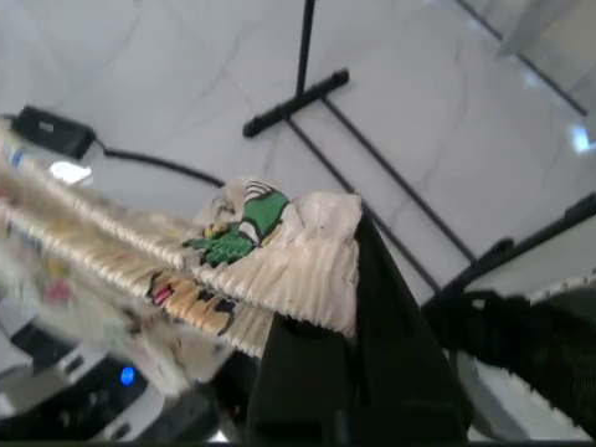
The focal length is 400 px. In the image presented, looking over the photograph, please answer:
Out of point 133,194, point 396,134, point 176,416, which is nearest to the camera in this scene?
point 176,416

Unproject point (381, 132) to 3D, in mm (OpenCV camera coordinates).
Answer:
(263, -286, 1257)

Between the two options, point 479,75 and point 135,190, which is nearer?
point 135,190

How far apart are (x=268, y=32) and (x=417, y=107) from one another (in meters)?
0.566

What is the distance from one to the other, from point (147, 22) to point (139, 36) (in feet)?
0.208

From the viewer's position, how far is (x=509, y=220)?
46.31 inches

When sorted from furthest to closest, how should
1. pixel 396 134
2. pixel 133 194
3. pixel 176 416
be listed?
1. pixel 396 134
2. pixel 133 194
3. pixel 176 416

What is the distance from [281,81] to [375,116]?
324mm

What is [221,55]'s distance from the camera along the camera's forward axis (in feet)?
4.320

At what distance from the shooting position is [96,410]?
1.608 feet

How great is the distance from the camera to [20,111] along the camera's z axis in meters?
1.168

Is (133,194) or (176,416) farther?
(133,194)

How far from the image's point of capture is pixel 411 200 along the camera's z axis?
1175mm

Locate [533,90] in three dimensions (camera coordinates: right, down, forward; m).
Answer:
(0.816, -0.463, 1.376)

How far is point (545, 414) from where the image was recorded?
1.902 feet

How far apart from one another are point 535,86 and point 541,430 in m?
1.187

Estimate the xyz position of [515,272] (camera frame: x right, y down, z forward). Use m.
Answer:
(0.612, 0.138, 1.117)

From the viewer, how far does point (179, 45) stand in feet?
4.316

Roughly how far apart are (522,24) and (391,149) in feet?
2.052

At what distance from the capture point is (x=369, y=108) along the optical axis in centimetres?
128.9

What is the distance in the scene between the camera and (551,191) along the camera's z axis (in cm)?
122.5

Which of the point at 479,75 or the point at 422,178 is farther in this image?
the point at 479,75

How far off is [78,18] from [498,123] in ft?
4.694
